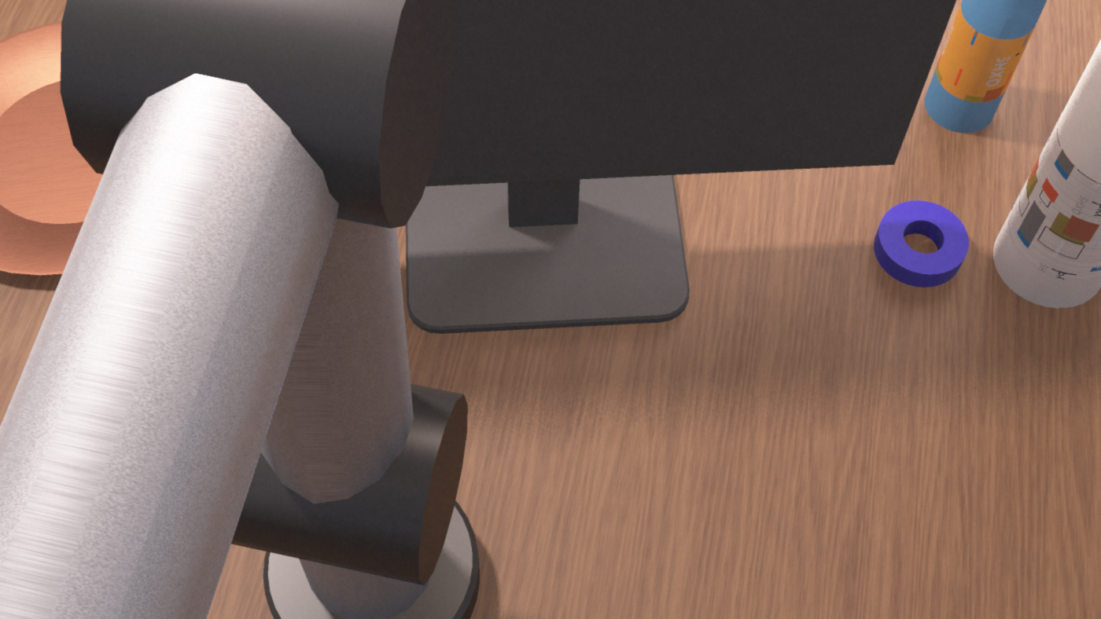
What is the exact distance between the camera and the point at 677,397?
3.306 ft

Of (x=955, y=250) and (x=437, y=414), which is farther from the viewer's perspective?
(x=955, y=250)

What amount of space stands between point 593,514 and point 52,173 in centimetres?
53.0

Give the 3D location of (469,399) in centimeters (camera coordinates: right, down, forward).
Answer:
(-6.0, 6.7, 100.5)

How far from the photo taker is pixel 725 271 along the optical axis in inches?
42.01

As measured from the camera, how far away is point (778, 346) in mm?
1032

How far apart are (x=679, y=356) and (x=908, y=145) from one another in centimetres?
28.9

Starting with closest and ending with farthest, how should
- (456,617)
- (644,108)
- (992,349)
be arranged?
(456,617), (644,108), (992,349)

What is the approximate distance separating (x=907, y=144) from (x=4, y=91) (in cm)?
76.7

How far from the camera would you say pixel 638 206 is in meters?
1.086

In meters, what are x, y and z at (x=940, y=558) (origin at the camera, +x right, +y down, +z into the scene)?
(0.273, 0.175, 0.945)

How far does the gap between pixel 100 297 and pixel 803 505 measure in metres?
0.634

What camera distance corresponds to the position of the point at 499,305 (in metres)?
1.036

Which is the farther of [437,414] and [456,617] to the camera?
[456,617]

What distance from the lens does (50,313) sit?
457 mm

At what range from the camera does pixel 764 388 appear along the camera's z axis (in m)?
1.013

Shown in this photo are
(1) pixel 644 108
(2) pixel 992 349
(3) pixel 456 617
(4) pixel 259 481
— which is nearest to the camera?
(4) pixel 259 481

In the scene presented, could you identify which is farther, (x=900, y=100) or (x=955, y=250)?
(x=955, y=250)

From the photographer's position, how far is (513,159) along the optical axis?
98.2 centimetres

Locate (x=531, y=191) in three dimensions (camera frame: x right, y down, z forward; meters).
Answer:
(-0.015, -0.091, 1.035)

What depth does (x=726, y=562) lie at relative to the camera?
94.1 cm

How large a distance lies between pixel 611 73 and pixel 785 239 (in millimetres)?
251

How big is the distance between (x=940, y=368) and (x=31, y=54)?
31.56 inches
